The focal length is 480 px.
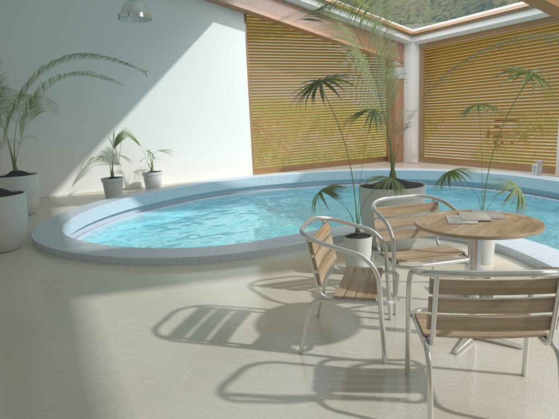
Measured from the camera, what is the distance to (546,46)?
31.6 ft

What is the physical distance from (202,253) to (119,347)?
1.79m

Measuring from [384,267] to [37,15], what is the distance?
8.31 meters

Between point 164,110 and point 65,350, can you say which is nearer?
point 65,350

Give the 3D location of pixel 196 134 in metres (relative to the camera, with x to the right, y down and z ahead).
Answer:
(-1.85, -1.67, 10.74)

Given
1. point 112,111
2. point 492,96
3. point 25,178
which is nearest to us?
point 25,178

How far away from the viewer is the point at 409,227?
4.67m

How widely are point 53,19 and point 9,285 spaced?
6.74 meters

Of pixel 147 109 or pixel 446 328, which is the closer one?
pixel 446 328

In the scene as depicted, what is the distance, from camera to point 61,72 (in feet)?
30.7

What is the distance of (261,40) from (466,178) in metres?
5.73

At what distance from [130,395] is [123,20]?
6504mm

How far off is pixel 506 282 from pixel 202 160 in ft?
30.8

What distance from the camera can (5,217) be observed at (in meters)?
5.31

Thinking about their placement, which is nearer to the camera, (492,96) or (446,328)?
(446,328)

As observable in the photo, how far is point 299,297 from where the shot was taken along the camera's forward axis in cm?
373

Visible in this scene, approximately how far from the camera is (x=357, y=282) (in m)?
2.95

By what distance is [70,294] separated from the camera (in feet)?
13.2

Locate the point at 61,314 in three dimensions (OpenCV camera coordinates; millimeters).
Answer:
(-1616, 781, 3597)

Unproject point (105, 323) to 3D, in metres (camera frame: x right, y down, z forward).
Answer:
(-1.22, 0.80, 3.40)

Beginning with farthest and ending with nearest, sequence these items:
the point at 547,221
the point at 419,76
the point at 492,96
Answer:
the point at 419,76, the point at 492,96, the point at 547,221

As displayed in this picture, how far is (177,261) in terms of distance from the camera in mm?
4682

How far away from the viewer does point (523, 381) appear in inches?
96.6
